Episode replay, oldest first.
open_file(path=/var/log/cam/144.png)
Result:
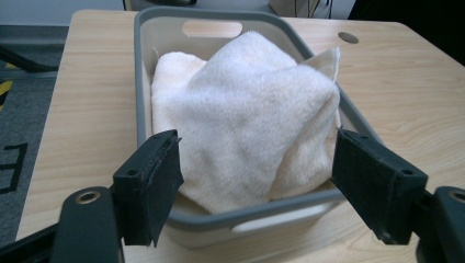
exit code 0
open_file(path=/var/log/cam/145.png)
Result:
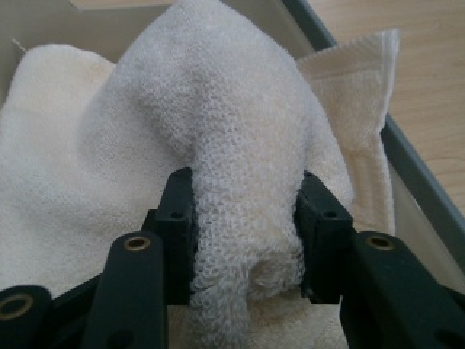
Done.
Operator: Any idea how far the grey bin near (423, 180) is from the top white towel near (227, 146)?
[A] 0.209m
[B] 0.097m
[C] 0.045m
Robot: B
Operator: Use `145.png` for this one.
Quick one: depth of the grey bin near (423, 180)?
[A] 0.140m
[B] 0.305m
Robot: A
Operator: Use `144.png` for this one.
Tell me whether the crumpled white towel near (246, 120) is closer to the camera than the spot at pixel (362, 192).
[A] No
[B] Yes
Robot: A
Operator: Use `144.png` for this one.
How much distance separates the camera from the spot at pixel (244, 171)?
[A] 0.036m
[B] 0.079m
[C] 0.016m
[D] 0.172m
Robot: D
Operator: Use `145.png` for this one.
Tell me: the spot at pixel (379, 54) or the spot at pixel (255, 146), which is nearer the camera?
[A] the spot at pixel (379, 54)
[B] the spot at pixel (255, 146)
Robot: B
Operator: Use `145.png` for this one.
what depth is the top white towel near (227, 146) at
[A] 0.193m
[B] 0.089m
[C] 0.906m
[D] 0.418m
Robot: B
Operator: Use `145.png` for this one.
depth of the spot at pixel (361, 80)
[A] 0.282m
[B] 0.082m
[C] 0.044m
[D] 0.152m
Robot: D
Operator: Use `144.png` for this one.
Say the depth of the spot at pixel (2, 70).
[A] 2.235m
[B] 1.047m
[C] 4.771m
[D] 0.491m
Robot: B
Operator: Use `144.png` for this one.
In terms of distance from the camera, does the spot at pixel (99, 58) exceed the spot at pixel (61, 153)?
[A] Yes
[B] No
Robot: A
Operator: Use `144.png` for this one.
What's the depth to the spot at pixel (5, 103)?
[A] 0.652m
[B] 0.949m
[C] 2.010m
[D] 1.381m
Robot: B
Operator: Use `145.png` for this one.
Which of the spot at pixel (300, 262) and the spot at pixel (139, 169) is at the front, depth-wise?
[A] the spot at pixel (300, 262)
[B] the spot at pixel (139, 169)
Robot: A
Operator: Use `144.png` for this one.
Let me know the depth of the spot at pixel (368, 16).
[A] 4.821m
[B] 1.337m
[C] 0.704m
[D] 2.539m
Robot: B
